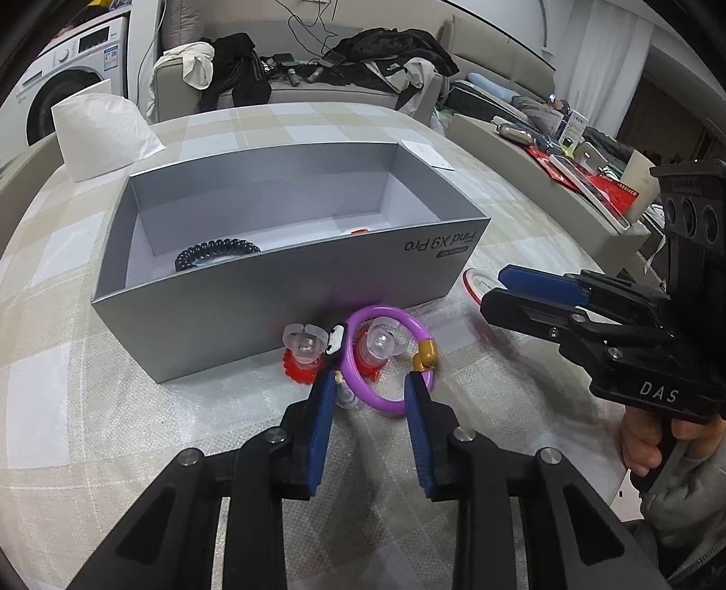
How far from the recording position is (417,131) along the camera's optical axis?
44.4cm

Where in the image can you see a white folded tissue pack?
(103, 129)

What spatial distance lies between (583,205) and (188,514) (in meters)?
0.451

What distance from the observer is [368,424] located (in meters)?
0.125

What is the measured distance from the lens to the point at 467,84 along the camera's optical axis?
1.619 metres

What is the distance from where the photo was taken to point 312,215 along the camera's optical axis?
208 millimetres

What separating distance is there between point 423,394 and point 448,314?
0.088 m

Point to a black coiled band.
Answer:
[215, 251]

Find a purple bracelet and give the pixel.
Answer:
(383, 311)

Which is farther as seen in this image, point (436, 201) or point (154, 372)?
point (436, 201)

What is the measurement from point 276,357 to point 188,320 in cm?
5.2

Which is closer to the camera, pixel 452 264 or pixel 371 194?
pixel 452 264

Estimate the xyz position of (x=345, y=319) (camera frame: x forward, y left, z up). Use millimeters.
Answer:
(151, 9, -13)

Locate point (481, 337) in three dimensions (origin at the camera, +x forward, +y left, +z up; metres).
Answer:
(0.172, -0.075, -0.026)

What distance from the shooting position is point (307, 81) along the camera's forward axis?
102.6 cm

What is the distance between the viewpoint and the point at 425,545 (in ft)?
0.291

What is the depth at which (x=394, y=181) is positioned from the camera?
8.11 inches

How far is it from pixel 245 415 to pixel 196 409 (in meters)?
0.024

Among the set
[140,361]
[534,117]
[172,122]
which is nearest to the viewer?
[140,361]

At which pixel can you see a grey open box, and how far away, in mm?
(272, 308), 117 mm

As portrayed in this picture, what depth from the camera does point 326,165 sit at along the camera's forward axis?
0.182 meters
